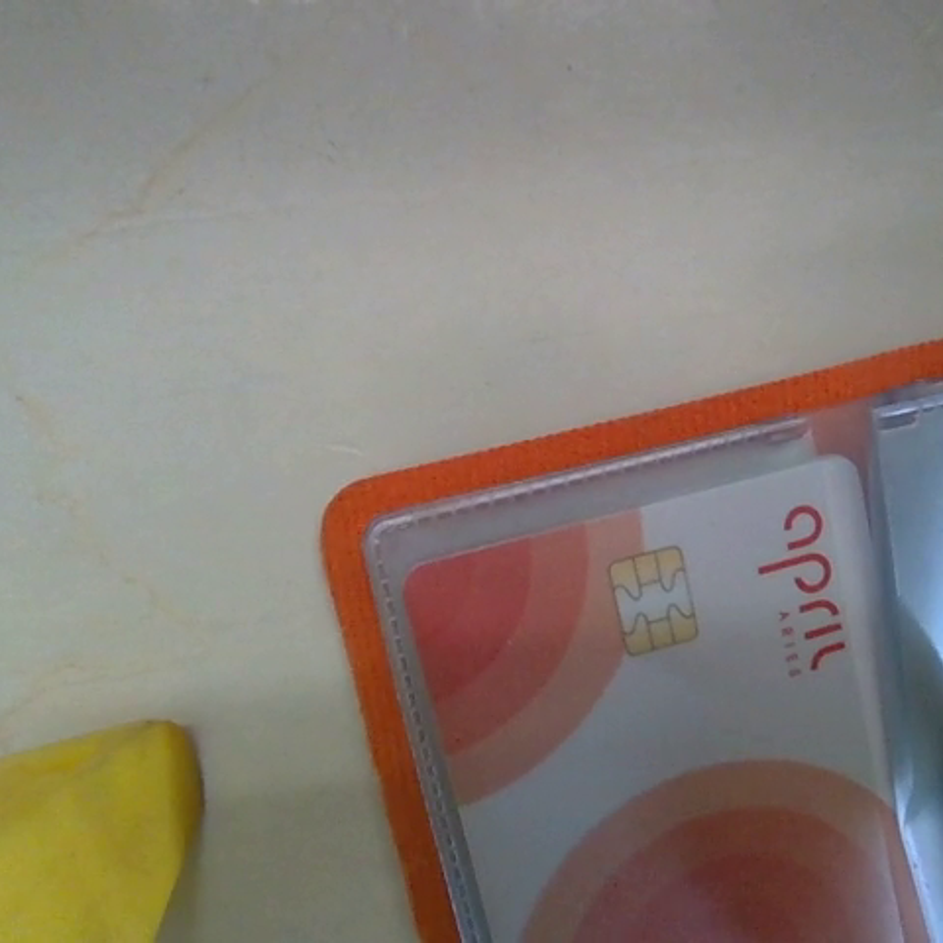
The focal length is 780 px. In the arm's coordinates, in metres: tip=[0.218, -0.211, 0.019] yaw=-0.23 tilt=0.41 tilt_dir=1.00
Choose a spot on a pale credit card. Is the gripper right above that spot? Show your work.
Pale credit card: pixel (651, 676)
Where the gripper would land: (572, 747)
Error right in the picture ≈ 0.010 m
Error up in the picture ≈ 0.009 m
Picture right, in the arm's axes = (cos(yaw), sin(yaw)) = (cos(-0.23), sin(-0.23)) = (0.974, -0.228)
Picture up, in the arm's axes = (-sin(yaw), cos(yaw)) = (0.228, 0.974)
Move = error right × picture right + error up × picture up = 0.010 × (0.974, -0.228) + 0.009 × (0.228, 0.974) = (0.012, 0.006) m
Target = tip + move = (0.218, -0.211) + (0.012, 0.006) = (0.230, -0.205) m
Length of the move = √(0.012² + 0.006²) = 0.013 m
Lined up (within 0.02 m)? 0.013 < 0.02, so yes
